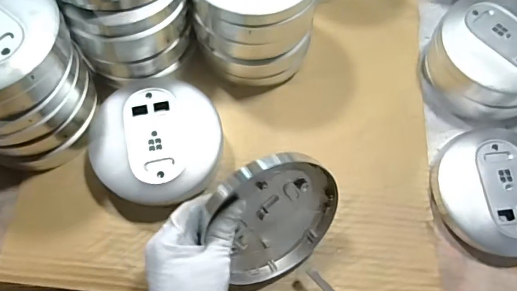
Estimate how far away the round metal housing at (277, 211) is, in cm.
39.8
